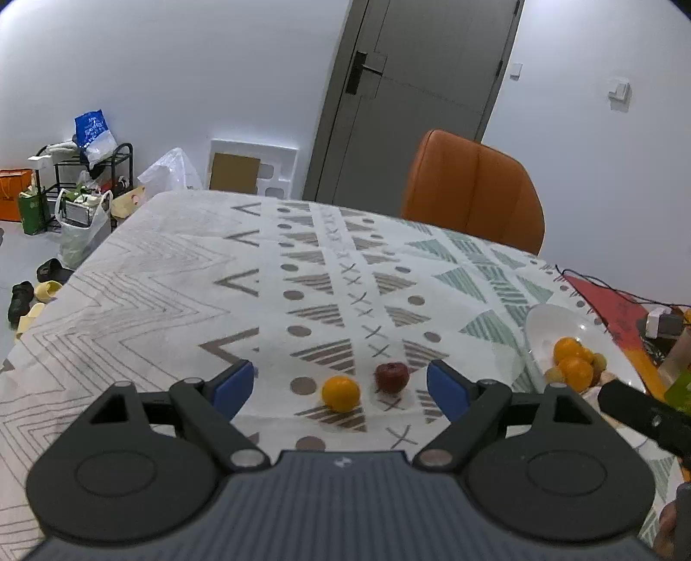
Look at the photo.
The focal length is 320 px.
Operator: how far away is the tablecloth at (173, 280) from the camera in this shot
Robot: 262 mm
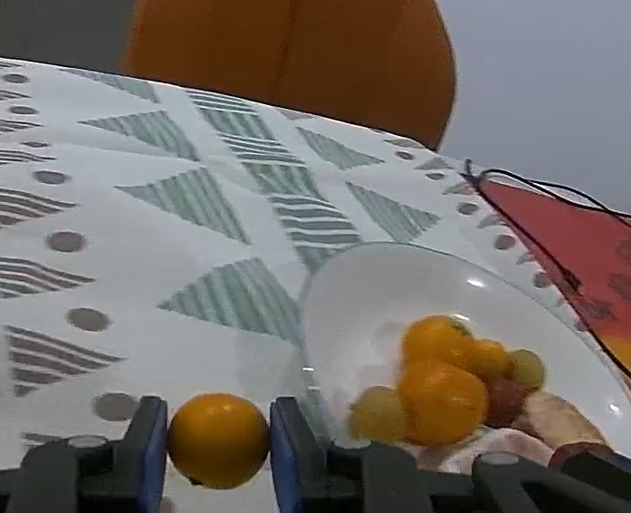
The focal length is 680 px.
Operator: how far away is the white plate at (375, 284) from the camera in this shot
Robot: 348 mm
